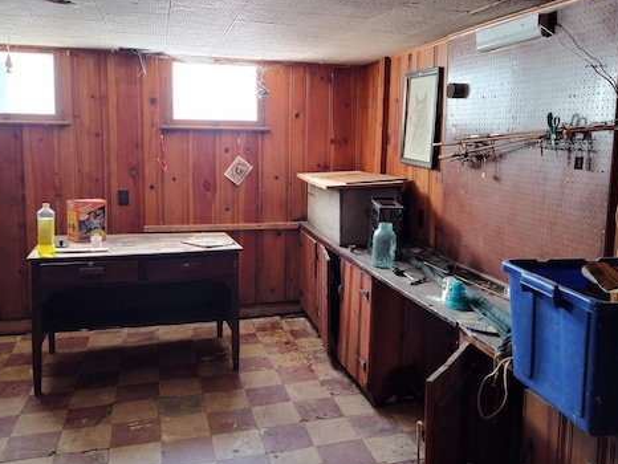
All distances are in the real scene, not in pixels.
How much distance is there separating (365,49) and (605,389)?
2785 millimetres

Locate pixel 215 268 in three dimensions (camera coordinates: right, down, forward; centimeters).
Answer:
(-57, 22, 348)

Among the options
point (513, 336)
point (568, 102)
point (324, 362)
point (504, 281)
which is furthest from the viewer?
point (324, 362)

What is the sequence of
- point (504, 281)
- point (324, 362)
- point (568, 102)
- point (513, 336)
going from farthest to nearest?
point (324, 362), point (504, 281), point (568, 102), point (513, 336)

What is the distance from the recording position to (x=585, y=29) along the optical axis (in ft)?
6.98

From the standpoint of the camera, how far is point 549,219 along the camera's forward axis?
2361mm

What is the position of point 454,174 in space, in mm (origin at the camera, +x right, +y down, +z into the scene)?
(815, -325, 3135)

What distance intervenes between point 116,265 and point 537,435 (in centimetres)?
243

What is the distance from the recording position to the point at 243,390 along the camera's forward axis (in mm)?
3352

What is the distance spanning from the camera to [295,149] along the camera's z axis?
4518 mm

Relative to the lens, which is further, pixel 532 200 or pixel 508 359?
pixel 532 200

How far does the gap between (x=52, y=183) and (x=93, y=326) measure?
3.90 feet

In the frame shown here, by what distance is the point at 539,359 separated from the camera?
160 cm

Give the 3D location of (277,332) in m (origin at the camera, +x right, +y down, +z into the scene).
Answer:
(-0.23, 0.75, 4.30)

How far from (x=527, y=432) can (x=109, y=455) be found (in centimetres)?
188

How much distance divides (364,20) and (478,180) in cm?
100

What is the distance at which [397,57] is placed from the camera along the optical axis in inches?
152

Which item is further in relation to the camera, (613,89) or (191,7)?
(191,7)

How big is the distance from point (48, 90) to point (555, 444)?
3.87m

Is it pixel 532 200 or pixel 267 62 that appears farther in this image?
pixel 267 62

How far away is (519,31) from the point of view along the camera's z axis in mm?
2460

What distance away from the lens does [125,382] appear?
345 cm

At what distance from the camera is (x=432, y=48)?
3.32 metres
